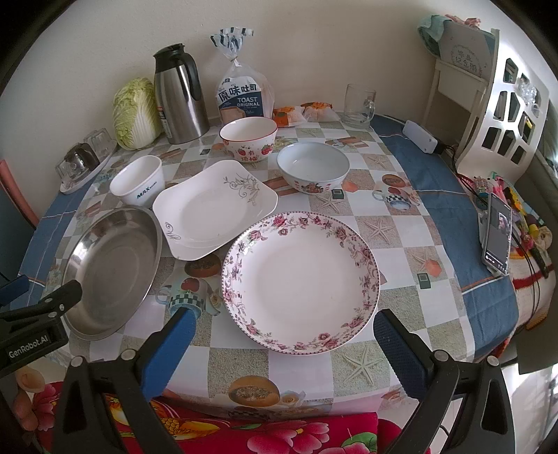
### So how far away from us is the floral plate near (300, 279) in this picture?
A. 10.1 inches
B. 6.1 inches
A

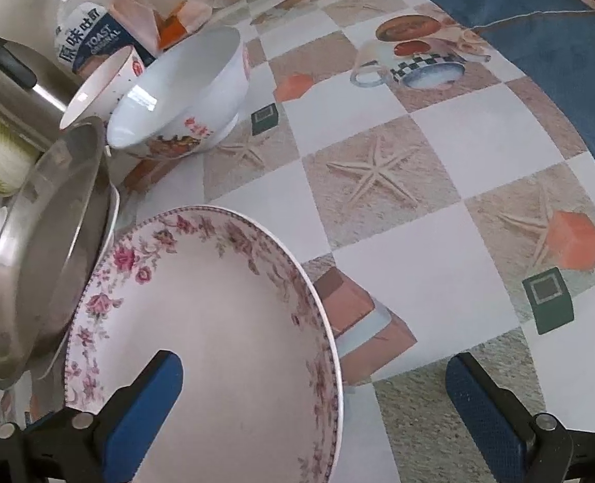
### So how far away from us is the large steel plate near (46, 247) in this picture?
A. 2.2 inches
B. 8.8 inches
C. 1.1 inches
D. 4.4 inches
B

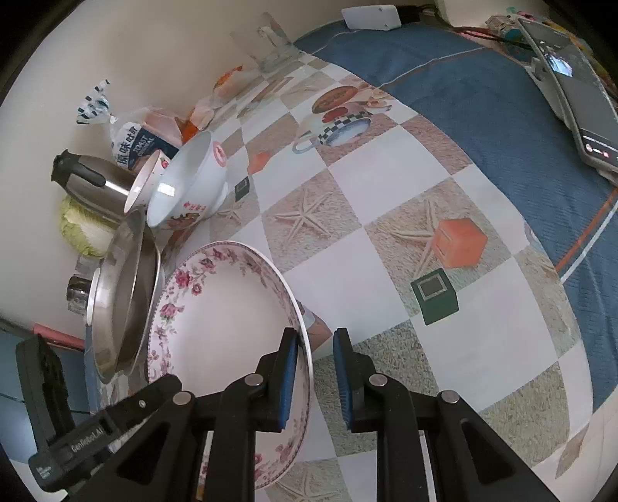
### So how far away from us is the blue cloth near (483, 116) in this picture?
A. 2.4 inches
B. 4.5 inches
B

